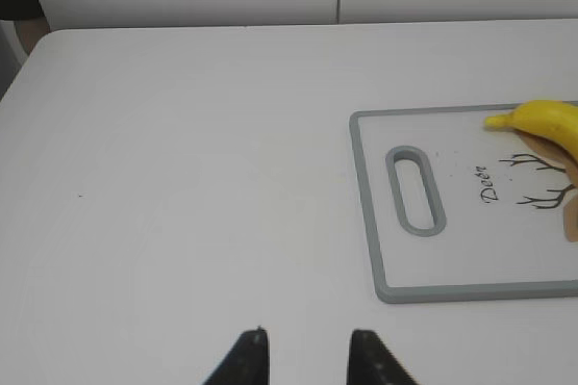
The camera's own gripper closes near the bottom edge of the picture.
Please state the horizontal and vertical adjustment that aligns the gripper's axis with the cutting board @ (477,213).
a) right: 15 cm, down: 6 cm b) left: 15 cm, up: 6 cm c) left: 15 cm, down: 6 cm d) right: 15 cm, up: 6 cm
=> a
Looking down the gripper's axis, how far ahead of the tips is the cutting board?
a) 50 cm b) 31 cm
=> b
